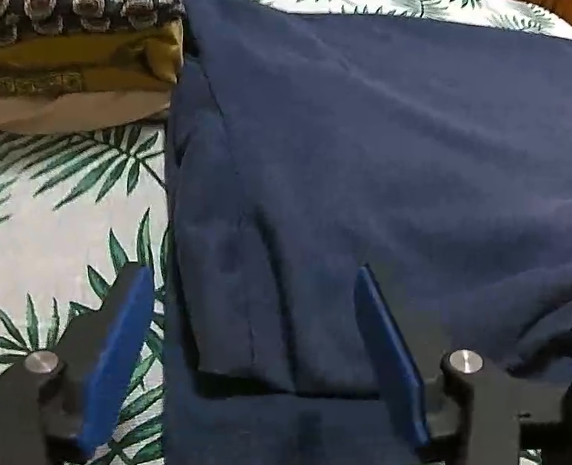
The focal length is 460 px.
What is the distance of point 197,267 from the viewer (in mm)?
176

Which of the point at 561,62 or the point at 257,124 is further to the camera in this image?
the point at 561,62

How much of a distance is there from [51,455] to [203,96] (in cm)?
20.4

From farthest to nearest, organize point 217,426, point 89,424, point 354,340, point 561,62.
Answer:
point 561,62 > point 354,340 > point 217,426 > point 89,424

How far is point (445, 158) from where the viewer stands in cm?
24.8

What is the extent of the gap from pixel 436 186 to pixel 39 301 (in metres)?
0.20

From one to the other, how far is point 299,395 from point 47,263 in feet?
0.37

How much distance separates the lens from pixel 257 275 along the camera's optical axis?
7.23 inches

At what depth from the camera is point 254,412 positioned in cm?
15.4

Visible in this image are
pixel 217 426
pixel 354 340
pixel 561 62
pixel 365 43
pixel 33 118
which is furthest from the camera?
pixel 561 62

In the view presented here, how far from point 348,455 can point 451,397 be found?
90 millimetres

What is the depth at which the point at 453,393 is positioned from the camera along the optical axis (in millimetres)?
77

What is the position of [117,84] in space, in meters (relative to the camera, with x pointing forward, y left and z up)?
(0.216, 0.088, 0.075)

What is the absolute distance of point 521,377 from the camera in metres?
0.17

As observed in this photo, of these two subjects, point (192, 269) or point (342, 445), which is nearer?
point (342, 445)

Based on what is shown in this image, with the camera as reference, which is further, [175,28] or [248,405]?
[175,28]

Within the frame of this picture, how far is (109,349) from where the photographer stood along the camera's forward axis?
0.278ft

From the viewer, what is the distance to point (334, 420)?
157mm

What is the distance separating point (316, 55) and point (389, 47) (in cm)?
8.1

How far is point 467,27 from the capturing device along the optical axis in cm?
38.9

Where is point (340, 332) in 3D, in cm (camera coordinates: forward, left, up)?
(17.4, -2.1, -3.9)

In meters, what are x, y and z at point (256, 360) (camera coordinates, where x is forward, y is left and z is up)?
(0.161, 0.010, -0.046)
